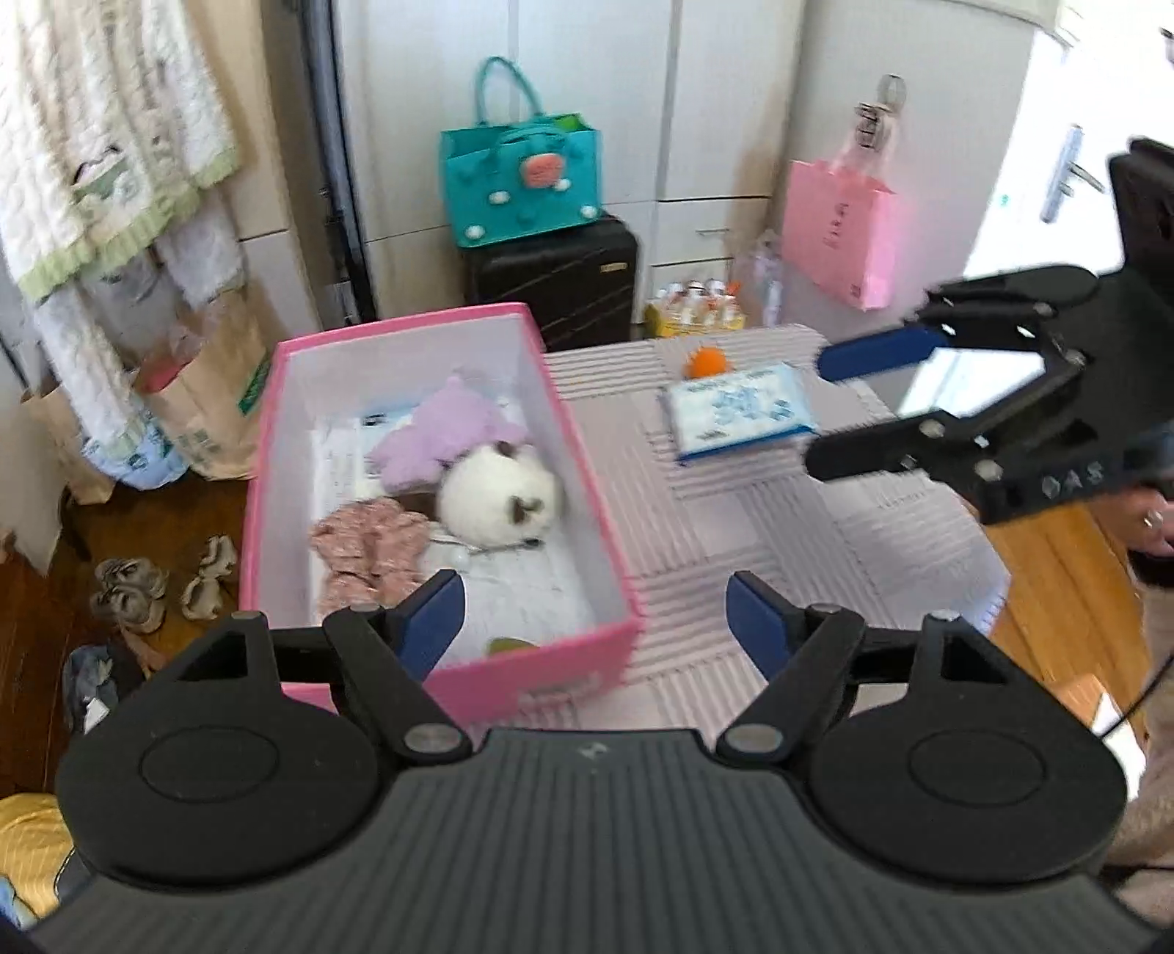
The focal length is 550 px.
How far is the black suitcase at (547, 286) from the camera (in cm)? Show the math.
True span ≈ 35.0 cm
Endpoints: (465, 298), (636, 275)
Apparent span = √((636 − 465)² + (298 − 275)²) = 173 px
Distance = focal length × true span ÷ apparent span = 550 × 35.0 ÷ 173 = 111.3 cm
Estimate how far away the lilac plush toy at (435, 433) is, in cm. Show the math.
True span ≈ 10.5 cm
Endpoints: (373, 462), (496, 405)
Apparent span = √((496 − 373)² + (462 − 405)²) = 136 px
Distance = focal length × true span ÷ apparent span = 550 × 10.5 ÷ 136 = 42.5 cm
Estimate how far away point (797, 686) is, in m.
0.070
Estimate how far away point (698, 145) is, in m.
1.135
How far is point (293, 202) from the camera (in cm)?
102.6
